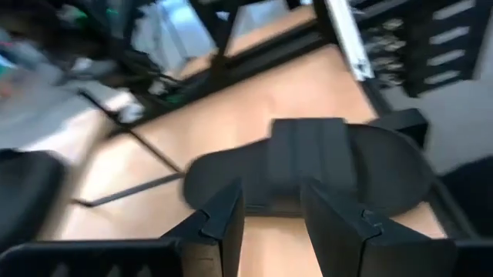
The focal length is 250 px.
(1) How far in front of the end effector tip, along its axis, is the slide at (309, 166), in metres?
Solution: The slide at (309, 166) is 0.097 m ahead.
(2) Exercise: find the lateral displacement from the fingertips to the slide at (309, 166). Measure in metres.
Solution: About 0.041 m to the right.
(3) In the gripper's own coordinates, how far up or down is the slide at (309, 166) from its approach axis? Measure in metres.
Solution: It's 0.038 m down in the gripper's frame.
